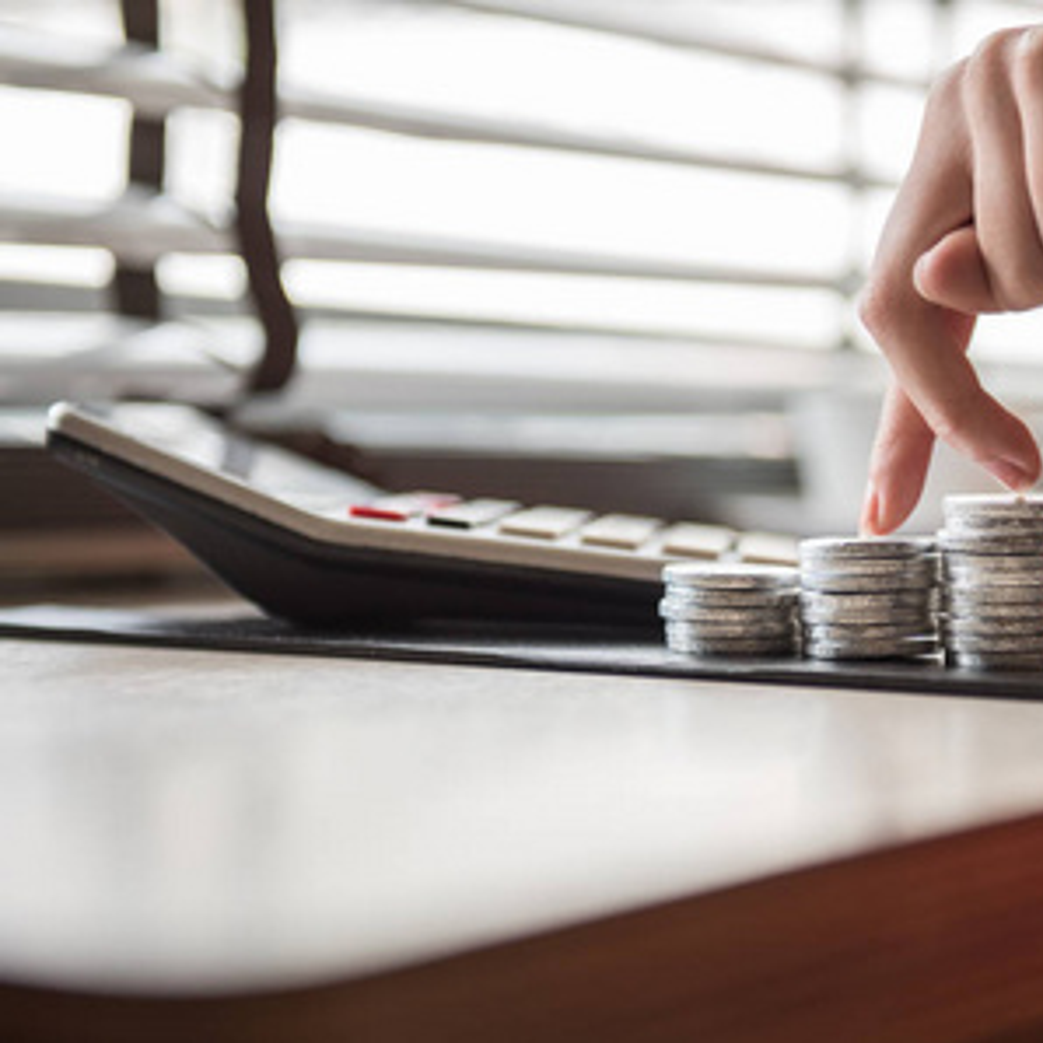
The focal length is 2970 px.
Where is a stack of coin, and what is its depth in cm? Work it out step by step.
Location: (1013, 582)
Opposite edges: (1013, 498), (1016, 670)
Apparent span = sqrt((1016 - 1013)^2 + (670 - 498)^2) = 172 px
Actual span ≈ 2.9 cm
Distance = focal length * actual span / apparent span = 2970 * 2.9 / 172 = 50.1 cm
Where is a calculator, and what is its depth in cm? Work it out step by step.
Location: (383, 530)
Opposite edges: (54, 453), (789, 565)
Apparent span = sqrt((789 - 54)^2 + (565 - 453)^2) = 743 px
Actual span ≈ 14.0 cm
Distance = focal length * actual span / apparent span = 2970 * 14.0 / 743 = 56.0 cm
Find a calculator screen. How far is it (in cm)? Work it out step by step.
Location: (236, 456)
Opposite edges: (99, 414), (372, 495)
Apparent span = sqrt((372 - 99)^2 + (495 - 414)^2) = 285 px
Actual span ≈ 5.6 cm
Distance = focal length * actual span / apparent span = 2970 * 5.6 / 285 = 58.4 cm
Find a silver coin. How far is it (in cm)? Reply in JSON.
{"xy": [1006, 540], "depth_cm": 50.8}
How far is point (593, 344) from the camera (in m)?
0.944
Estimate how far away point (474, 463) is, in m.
0.869
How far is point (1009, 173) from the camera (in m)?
0.546
